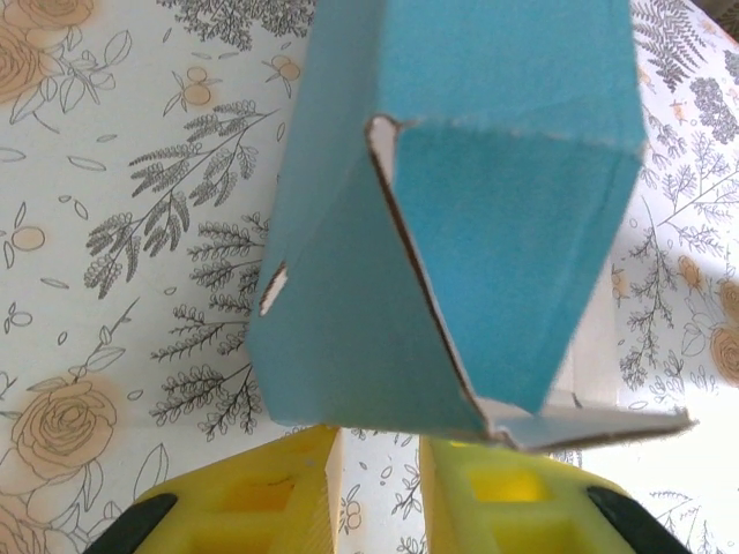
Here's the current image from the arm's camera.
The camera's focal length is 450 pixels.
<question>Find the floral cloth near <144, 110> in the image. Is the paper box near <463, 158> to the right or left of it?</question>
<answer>right</answer>
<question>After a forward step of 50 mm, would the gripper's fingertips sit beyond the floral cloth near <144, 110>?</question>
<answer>no</answer>
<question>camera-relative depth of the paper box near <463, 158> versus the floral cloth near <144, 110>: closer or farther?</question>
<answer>closer</answer>
